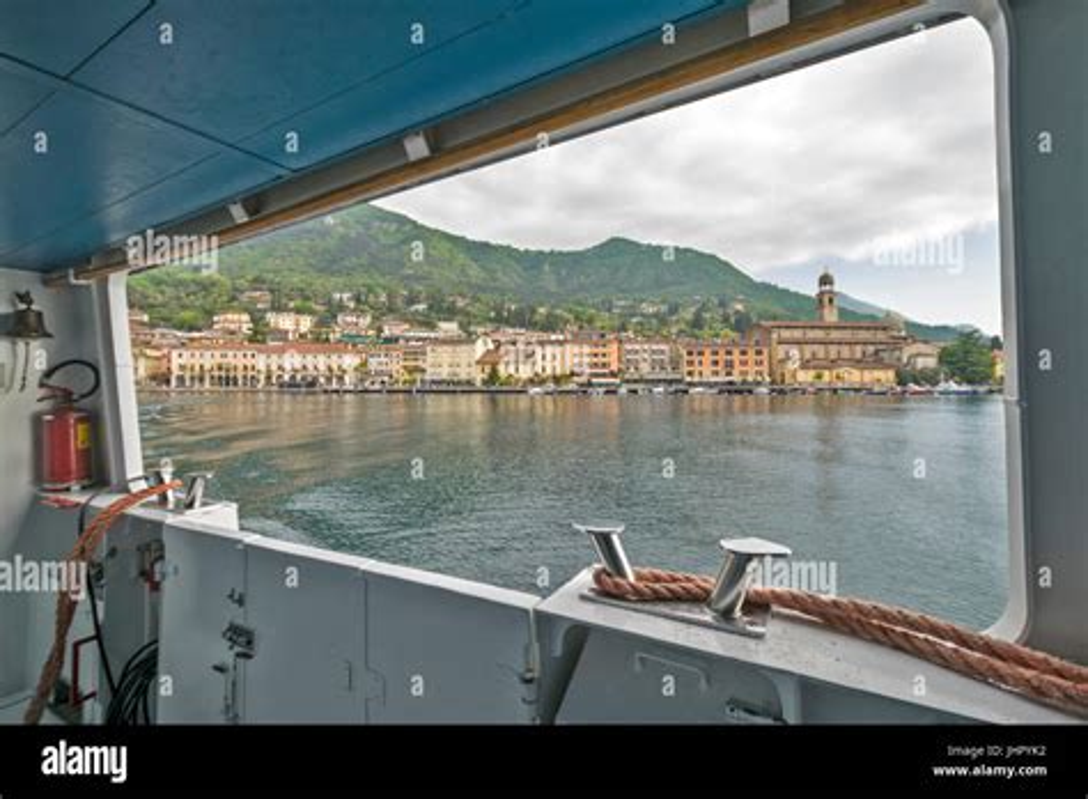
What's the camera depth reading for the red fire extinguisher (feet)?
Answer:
7.5 ft.
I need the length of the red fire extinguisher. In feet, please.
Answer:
1.7 ft.
